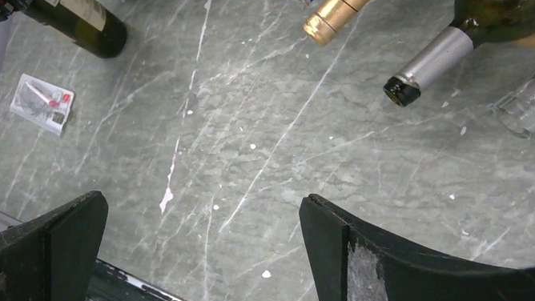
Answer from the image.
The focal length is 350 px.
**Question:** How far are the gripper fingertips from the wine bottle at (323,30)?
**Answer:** 8.4 in

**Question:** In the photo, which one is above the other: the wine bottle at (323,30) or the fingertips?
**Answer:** the wine bottle at (323,30)

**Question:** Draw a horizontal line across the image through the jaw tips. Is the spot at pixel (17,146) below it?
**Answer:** no

